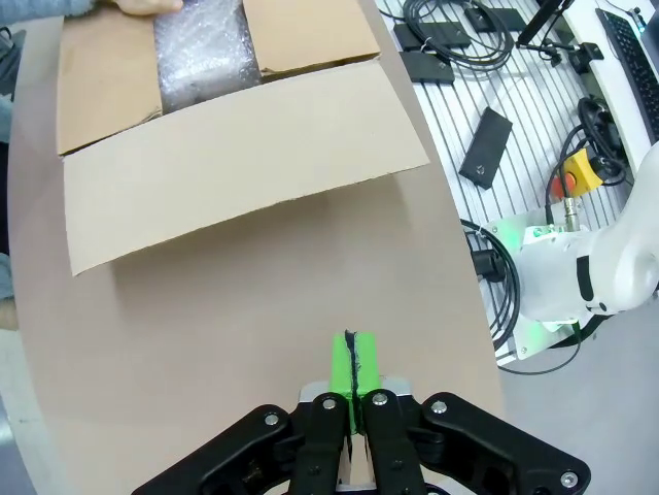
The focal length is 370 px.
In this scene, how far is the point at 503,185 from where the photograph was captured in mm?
602

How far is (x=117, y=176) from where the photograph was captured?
297 mm

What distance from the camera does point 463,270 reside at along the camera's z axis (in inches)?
16.73

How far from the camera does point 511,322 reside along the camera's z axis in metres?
0.520

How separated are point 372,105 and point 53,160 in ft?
1.399

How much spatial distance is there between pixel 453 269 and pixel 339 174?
8.07 inches

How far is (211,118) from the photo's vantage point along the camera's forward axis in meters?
0.315

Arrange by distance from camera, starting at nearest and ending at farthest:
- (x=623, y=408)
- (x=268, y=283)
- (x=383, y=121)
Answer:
(x=383, y=121)
(x=268, y=283)
(x=623, y=408)

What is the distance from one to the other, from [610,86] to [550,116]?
0.626 ft

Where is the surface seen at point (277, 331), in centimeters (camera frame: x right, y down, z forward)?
(-5.6, 8.7, 40.0)

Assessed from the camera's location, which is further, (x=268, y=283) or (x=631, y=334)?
(x=631, y=334)

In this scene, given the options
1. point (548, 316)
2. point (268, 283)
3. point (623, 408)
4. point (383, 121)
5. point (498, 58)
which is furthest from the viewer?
point (623, 408)

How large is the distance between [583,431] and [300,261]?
156.7cm

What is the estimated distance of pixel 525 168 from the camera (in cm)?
61.2

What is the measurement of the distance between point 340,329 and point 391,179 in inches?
7.22

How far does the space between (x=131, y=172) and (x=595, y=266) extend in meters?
0.515

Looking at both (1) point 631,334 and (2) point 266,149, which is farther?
(1) point 631,334

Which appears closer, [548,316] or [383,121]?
[383,121]

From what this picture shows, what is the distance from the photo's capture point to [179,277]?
1.310ft

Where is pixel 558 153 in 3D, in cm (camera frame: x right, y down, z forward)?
(45.8, -19.6, 62.6)

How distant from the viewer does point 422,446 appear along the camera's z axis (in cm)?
9.7

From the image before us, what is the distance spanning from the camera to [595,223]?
23.91 inches

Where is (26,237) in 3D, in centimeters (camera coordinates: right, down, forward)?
(-40.9, -1.9, 38.6)
